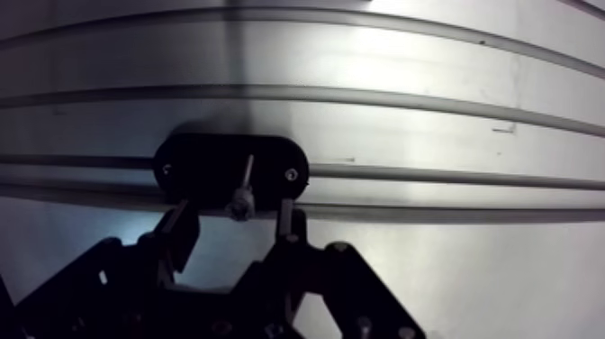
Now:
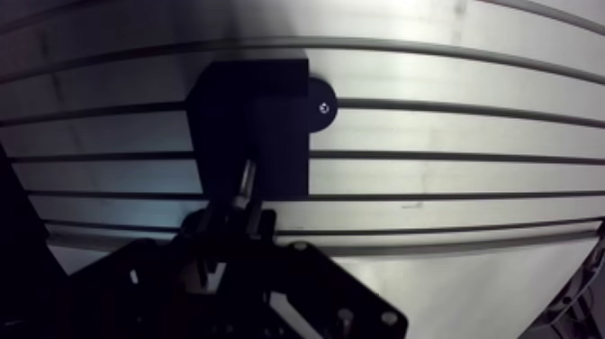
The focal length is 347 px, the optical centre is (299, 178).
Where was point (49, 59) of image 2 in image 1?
out of view
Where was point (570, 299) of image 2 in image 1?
out of view
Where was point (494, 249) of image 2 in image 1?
[594, 219]
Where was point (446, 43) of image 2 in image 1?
out of view
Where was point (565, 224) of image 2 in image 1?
out of view
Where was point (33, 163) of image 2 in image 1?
out of view
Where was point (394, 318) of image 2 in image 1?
on the gripper
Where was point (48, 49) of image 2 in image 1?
out of view
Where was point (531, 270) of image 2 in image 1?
out of view
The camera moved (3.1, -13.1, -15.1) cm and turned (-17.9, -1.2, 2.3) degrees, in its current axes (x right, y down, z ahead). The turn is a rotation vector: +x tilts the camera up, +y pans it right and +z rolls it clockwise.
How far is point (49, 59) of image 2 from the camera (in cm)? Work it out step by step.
In image 1: out of view, so can't triangulate
Depth by eye ≈ 23.5 cm
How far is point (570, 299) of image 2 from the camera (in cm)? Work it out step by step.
In image 1: out of view, so can't triangulate
Depth by eye ≈ 44.0 cm
